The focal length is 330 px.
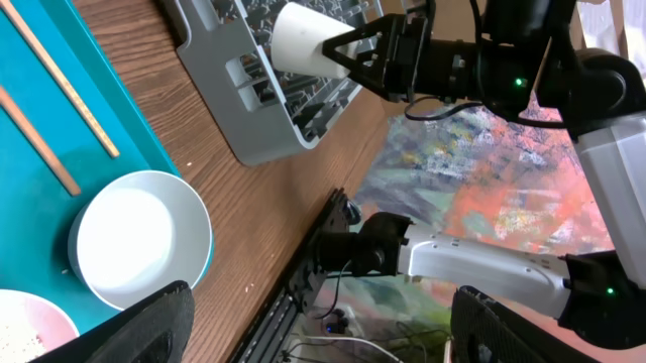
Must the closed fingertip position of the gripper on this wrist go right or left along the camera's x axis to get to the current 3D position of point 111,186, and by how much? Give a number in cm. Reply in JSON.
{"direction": "left", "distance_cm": 16.7}

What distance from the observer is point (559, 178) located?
88.6 centimetres

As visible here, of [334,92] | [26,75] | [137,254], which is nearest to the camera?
[26,75]

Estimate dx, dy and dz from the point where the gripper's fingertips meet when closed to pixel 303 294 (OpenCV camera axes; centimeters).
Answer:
(-3.0, 13.5, 39.7)

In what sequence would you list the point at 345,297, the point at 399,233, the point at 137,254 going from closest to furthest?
the point at 137,254 < the point at 399,233 < the point at 345,297

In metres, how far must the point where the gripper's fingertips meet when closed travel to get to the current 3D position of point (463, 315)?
0.04

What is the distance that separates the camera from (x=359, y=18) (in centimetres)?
71.2

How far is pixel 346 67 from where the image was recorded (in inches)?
13.46

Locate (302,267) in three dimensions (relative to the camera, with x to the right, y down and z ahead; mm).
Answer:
(-33, 129, 497)

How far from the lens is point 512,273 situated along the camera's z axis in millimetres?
385

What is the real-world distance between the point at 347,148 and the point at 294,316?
381 millimetres

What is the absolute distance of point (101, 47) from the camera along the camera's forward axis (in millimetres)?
292

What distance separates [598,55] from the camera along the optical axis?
27.4 centimetres

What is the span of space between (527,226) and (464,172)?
250mm

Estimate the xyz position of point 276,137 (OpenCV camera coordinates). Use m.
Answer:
(-0.058, -0.055, 0.400)

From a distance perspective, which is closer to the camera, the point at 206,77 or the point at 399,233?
the point at 206,77

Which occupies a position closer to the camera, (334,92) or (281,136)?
(281,136)

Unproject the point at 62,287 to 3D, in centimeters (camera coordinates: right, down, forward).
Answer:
(-20.9, 8.4, 25.8)

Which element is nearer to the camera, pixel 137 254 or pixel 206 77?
pixel 137 254

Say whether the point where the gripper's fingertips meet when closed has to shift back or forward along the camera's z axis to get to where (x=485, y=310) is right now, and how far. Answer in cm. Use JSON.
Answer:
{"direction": "back", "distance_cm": 1.8}

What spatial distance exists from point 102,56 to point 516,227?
3.569 ft

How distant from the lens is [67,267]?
26.3cm

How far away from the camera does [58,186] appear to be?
0.866 ft

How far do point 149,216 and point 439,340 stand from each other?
4.683 ft

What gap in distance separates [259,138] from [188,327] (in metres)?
0.33

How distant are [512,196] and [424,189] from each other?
25.2 centimetres

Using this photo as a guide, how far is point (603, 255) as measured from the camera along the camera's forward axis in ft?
1.23
